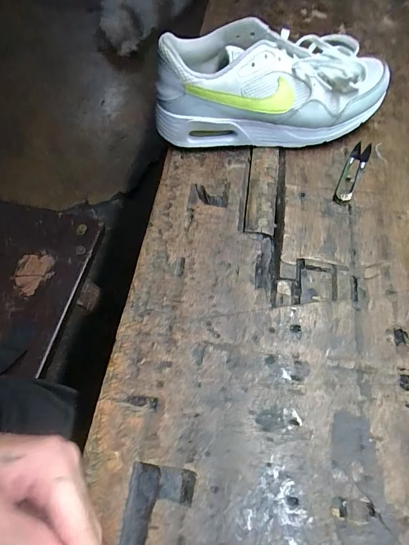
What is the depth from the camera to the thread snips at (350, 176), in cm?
38.0
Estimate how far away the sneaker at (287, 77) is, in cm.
37.4
